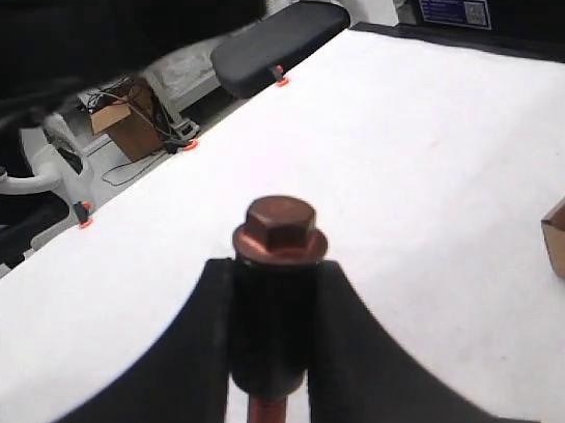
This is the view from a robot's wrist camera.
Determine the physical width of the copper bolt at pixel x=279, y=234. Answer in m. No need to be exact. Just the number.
0.02
